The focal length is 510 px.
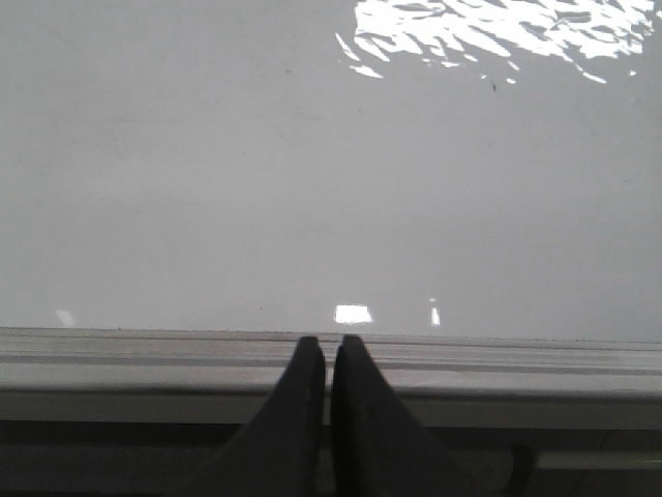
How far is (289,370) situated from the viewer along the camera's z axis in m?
0.094

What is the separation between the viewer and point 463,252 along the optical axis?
0.188 m

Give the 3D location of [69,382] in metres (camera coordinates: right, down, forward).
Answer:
(-0.083, 0.049, 0.163)

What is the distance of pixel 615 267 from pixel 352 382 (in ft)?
0.472

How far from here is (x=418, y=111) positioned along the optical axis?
19.4 cm

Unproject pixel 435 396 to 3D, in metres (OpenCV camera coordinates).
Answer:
(0.036, 0.058, 0.175)

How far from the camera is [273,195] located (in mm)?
187

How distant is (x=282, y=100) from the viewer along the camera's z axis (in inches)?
7.52

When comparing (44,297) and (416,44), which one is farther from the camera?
(416,44)

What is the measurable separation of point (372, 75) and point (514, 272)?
0.298ft

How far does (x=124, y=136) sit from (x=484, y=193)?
0.134 meters

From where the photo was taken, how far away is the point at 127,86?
0.615 feet

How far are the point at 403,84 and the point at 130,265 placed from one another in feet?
0.395

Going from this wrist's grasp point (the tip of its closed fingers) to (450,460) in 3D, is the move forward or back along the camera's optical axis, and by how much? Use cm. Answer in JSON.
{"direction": "back", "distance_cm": 4.6}

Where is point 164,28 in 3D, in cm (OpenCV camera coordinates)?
(-6.2, -7.4, 19.0)

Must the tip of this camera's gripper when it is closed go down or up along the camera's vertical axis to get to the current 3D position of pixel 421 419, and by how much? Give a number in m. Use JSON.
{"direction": "down", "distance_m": 0.036}

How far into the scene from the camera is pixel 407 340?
7.15 inches

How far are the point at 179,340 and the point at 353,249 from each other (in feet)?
0.224

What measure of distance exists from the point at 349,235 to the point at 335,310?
27 mm

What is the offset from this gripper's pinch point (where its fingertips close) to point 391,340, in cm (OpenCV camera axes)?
(2.2, 0.7, 6.5)

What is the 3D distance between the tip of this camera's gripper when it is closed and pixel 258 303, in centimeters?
7.1

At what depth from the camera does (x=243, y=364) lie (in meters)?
0.172

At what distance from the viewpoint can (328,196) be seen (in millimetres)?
188
